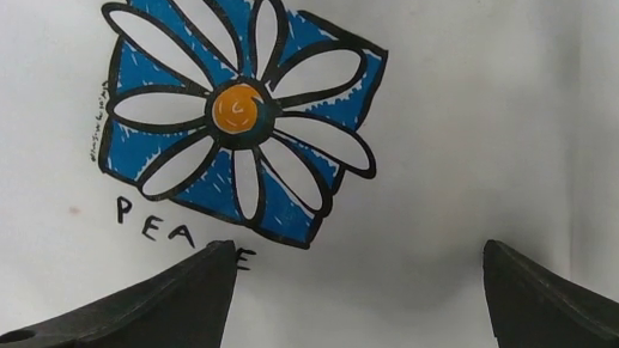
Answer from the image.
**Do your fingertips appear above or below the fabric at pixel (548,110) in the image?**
Below

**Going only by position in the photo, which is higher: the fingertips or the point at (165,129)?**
The point at (165,129)

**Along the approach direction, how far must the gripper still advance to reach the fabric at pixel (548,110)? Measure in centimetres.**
2 centimetres

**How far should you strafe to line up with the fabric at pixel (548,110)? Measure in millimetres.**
Right 52 millimetres

